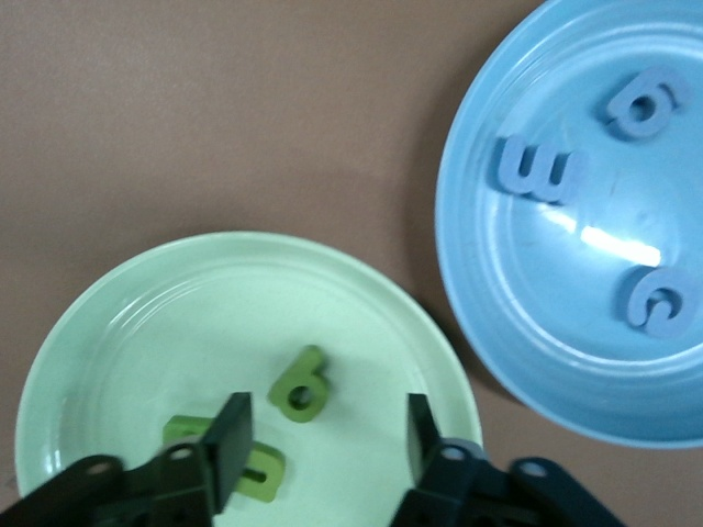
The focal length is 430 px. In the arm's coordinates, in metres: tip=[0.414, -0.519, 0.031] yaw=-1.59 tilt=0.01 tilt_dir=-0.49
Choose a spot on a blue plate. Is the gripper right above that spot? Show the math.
Blue plate: pixel (538, 273)
Going straight down, the gripper lands at: (332, 395)
Gap right in the picture: about 0.094 m
Gap up in the picture: about 0.056 m
Picture right, in the arm's axes = (cos(yaw), sin(yaw)) = (cos(-1.59), sin(-1.59)) = (-0.019, -1.000)
Picture up, in the arm's axes = (-sin(yaw), cos(yaw)) = (1.000, -0.019)
Move = gap right * picture right + gap up * picture up = 0.094 * (-0.019, -1.000) + 0.056 * (1.000, -0.019) = (0.054, -0.095) m
New position = tip + move = (0.414, -0.519) + (0.054, -0.095) = (0.468, -0.614) m
Length of the move = sqrt(0.054^2 + (-0.095)^2) = 0.109 m
Lined up (within 0.02 m)? 0.109 >= 0.02, so no
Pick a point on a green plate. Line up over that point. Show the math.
Green plate: pixel (199, 321)
Going straight down, the gripper lands at: (332, 395)
Gap right in the picture: about -0.060 m
Gap up in the picture: about 0.037 m
Picture right, in the arm's axes = (cos(yaw), sin(yaw)) = (cos(-1.59), sin(-1.59)) = (-0.019, -1.000)
Picture up, in the arm's axes = (-sin(yaw), cos(yaw)) = (1.000, -0.019)
Move = gap right * picture right + gap up * picture up = -0.060 * (-0.019, -1.000) + 0.037 * (1.000, -0.019) = (0.038, 0.059) m
New position = tip + move = (0.414, -0.519) + (0.038, 0.059) = (0.452, -0.460) m
Length of the move = sqrt(0.038^2 + 0.059^2) = 0.070 m
Lined up before the move (within 0.02 m)? 0.070 >= 0.02, so no
